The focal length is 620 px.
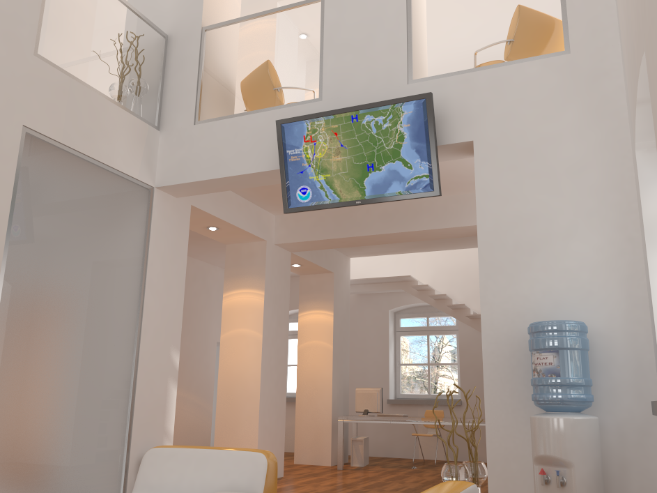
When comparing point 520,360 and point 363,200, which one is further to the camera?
point 363,200

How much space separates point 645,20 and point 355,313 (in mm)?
9415

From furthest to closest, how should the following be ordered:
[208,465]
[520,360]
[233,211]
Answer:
[233,211]
[520,360]
[208,465]

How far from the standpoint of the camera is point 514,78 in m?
4.88

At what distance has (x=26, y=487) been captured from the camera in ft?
15.0

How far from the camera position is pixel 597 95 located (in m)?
4.58

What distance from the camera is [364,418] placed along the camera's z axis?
900 cm

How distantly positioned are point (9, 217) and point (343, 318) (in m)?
6.42

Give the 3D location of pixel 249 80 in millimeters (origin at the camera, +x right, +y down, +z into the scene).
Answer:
(-764, -1610, 5999)

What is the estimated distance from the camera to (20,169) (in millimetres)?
4754

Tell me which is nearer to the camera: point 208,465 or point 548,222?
point 208,465

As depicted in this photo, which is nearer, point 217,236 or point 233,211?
point 233,211

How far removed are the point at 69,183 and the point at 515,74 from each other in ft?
12.3

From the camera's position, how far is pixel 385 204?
778 cm

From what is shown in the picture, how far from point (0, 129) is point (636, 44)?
4298 millimetres

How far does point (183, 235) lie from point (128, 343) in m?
1.35

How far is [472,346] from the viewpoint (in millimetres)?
10828

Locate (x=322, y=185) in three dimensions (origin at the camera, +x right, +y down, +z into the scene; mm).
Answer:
(-47, -521, 5244)

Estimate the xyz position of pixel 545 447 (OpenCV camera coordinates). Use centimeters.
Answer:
(133, 124, 380)

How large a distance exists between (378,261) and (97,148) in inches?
283

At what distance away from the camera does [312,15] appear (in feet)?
19.3

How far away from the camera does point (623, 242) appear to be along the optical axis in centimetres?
428

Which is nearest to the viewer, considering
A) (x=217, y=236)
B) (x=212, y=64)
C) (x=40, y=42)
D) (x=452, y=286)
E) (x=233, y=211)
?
(x=40, y=42)
